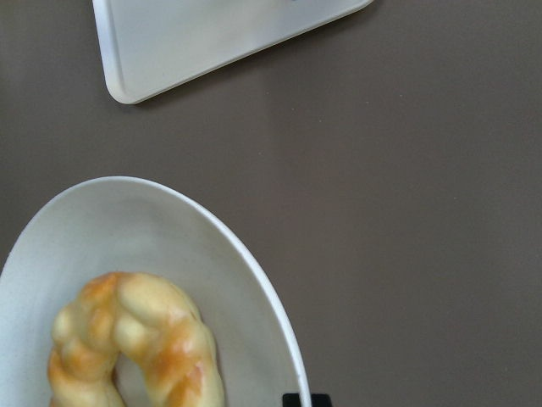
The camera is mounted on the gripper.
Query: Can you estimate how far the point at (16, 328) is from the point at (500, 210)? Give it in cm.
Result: 32
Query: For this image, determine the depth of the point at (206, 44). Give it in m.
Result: 0.38
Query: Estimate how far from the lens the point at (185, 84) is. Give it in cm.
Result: 40
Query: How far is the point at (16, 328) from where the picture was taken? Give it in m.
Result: 0.22
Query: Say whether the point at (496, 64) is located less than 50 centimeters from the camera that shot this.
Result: Yes
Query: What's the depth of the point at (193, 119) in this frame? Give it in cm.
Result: 39
